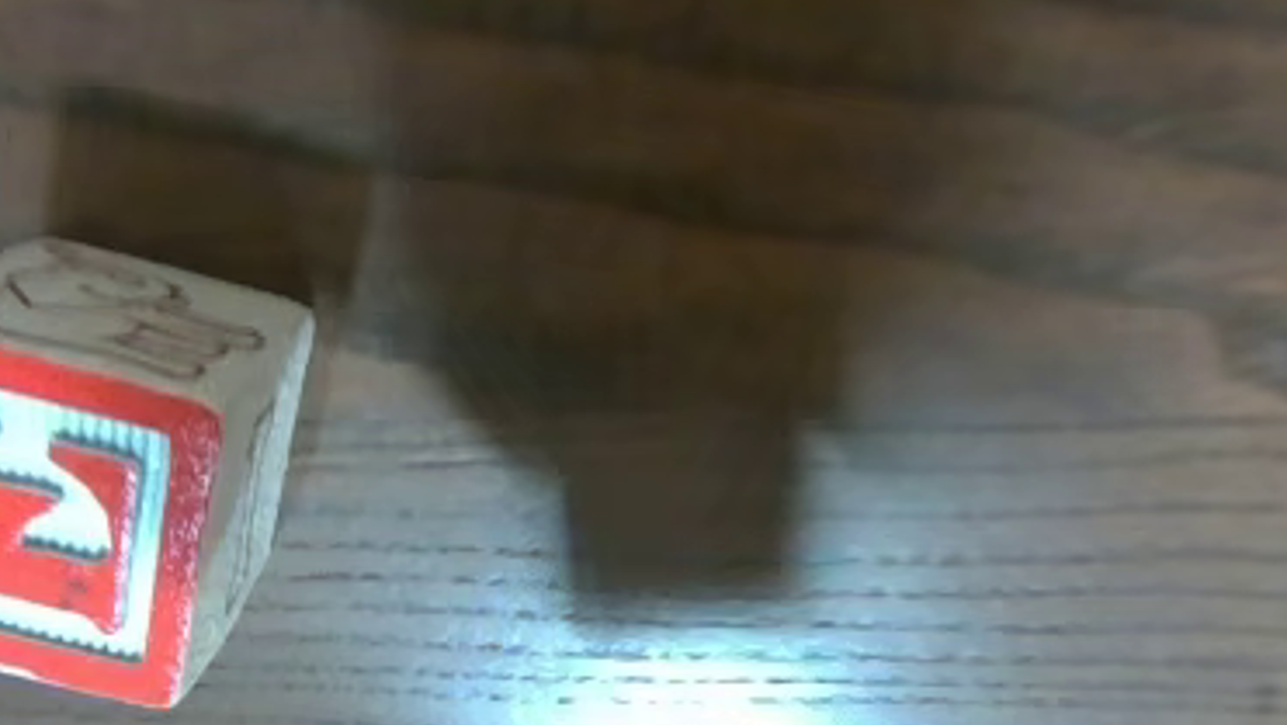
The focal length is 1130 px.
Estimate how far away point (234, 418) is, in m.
0.093
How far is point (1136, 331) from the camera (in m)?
0.118
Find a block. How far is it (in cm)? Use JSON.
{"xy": [71, 383], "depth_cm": 8.7}
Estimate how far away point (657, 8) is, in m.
0.105
